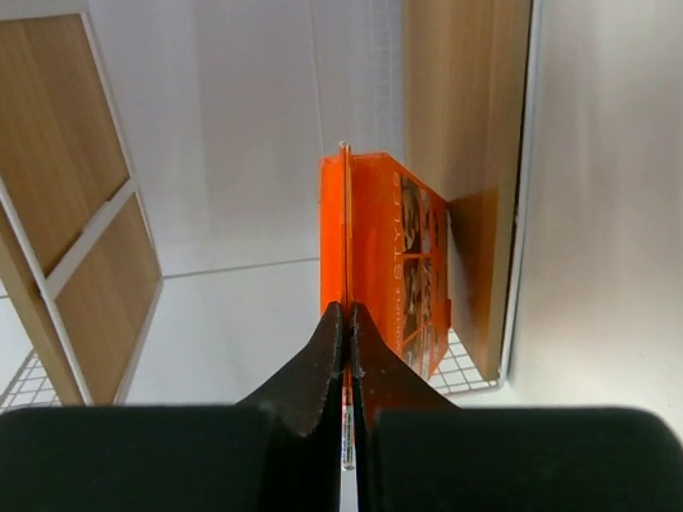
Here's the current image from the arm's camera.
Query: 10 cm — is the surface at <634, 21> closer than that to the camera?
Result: No.
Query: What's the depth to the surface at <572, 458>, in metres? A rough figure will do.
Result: ~0.03 m.
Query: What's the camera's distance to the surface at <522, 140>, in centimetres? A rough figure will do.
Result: ~24 cm.
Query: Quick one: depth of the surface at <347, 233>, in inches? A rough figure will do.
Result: ~6 in.
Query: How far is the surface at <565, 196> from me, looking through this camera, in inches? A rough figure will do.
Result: ~8 in.
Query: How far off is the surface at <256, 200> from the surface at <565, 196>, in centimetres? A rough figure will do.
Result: ~31 cm.
